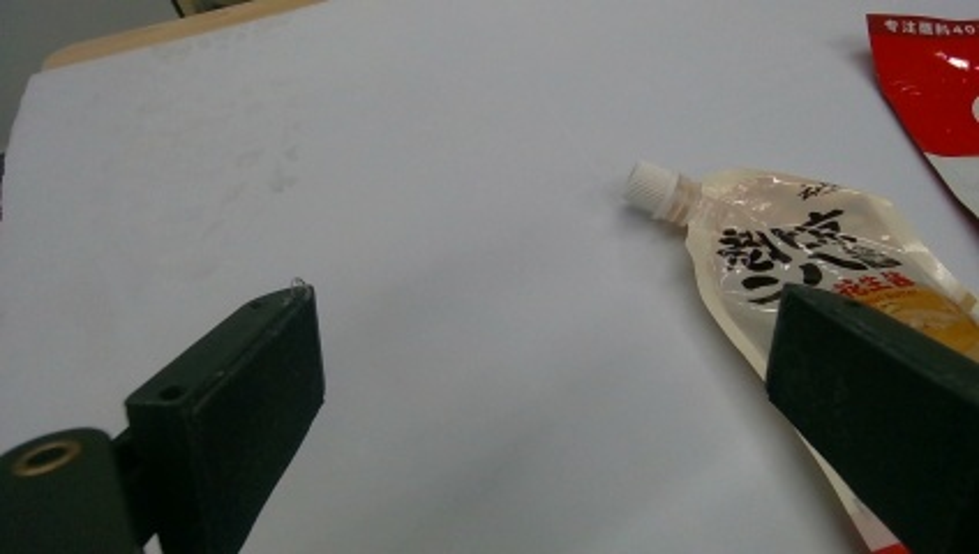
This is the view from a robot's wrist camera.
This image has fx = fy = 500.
(1) After turning the image 90 degrees clockwise, is the red packet near (927, 47) above or below the ridged white plastic cap near (654, 181)?
Solution: below
(2) To crop away whatever lies beyond the ridged white plastic cap near (654, 181), on the side opposite the red packet near (927, 47), which edge of the image would you trim, right or left?
Solution: left
